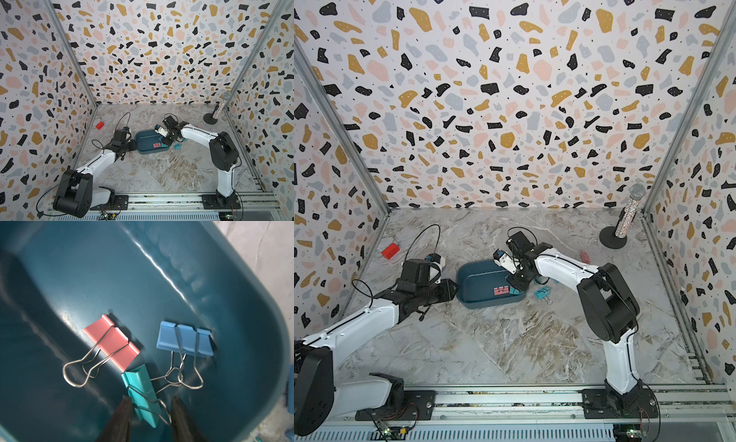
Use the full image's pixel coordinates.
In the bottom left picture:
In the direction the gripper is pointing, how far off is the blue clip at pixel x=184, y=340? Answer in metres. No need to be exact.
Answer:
0.04 m.
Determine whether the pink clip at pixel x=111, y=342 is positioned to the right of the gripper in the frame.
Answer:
No.
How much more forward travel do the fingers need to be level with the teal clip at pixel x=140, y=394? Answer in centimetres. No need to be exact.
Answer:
2 cm.
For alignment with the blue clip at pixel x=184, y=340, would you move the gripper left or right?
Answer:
Right.
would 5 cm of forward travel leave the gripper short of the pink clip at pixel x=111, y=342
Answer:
No.
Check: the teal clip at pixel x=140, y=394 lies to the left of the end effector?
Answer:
Yes.
